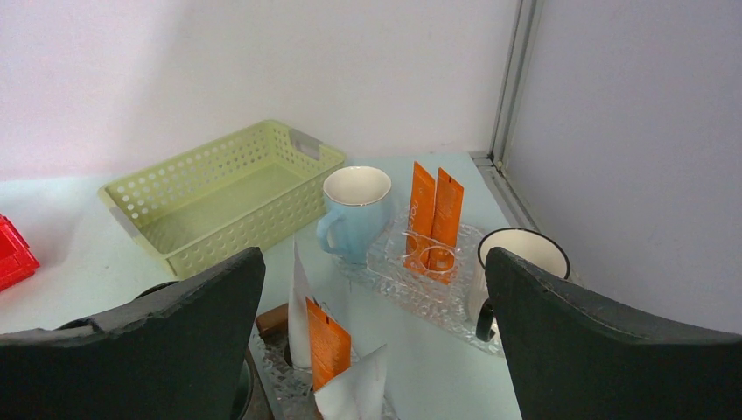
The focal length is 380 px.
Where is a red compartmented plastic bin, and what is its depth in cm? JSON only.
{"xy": [19, 264], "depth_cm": 47.0}
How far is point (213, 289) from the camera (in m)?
0.10
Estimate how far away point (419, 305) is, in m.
0.45
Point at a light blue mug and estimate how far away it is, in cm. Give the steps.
Location: (356, 187)
Edges: (348, 261), (362, 166)
Size in the image = √((362 - 348)² + (261 - 166)²) = 96 px
True size ≈ 12.3 cm
Depth = focal length · true size / size in the image = 380 · 12.3 / 96 = 48.7 cm
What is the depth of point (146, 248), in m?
0.42
